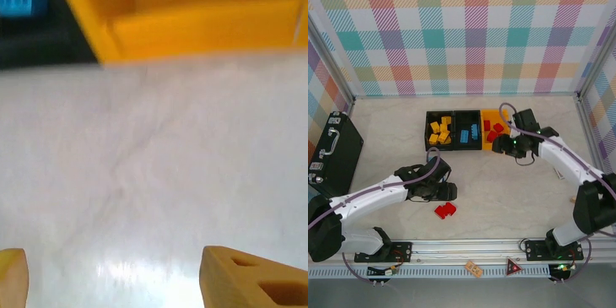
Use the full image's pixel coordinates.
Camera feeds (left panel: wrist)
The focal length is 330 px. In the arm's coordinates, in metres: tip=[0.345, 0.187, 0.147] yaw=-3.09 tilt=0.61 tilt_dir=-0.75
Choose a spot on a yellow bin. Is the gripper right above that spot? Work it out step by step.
Yellow bin: at (204, 31)
Where the gripper would land: (203, 189)
Error right in the picture ≈ 0.009 m
Error up in the picture ≈ 0.088 m
Picture right, in the arm's axes = (cos(yaw), sin(yaw)) = (cos(-3.09), sin(-3.09)) = (-0.999, -0.052)
Picture up, in the arm's axes = (-sin(yaw), cos(yaw)) = (0.052, -0.999)
Move = error right × picture right + error up × picture up = 0.009 × (-0.999, -0.052) + 0.088 × (0.052, -0.999) = (-0.004, -0.088) m
New position = tip + move = (0.345, 0.187) + (-0.004, -0.088) = (0.341, 0.099) m
Distance to move = √((-0.004)² + (-0.088)²) = 0.088 m
Lined up (within 0.02 m)? 0.088 ≥ 0.02, so no
